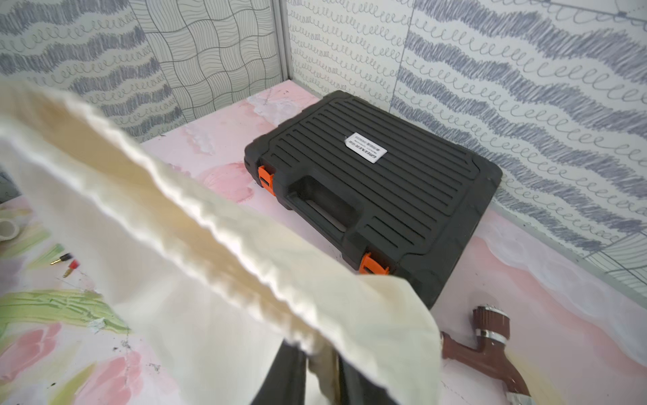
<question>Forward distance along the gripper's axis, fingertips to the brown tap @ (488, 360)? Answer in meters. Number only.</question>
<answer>0.096</answer>
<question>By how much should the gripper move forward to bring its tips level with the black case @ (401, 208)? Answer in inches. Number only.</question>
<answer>8.6</answer>
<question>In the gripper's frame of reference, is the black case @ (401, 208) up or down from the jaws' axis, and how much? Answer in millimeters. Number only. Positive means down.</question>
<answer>68</answer>
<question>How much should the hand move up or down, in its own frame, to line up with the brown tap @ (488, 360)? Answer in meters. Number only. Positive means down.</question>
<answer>0.188</answer>
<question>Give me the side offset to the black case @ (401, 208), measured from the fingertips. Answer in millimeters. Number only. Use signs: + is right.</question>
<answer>112</answer>
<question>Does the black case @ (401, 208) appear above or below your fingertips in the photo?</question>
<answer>above</answer>
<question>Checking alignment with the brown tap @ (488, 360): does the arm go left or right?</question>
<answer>right</answer>
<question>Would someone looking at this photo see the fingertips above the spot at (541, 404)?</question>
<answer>yes</answer>
